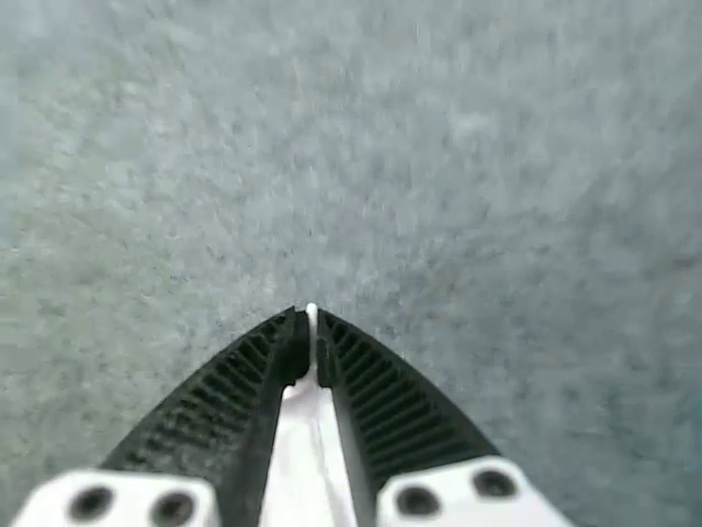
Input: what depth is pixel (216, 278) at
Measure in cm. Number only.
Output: 18.6
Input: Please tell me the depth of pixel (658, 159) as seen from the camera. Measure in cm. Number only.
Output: 17.7
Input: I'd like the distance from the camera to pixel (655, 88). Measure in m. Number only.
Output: 0.184
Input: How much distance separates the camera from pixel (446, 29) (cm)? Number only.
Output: 19.9
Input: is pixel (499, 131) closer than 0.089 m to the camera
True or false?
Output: False
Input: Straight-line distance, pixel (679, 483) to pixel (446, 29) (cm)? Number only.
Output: 17.8
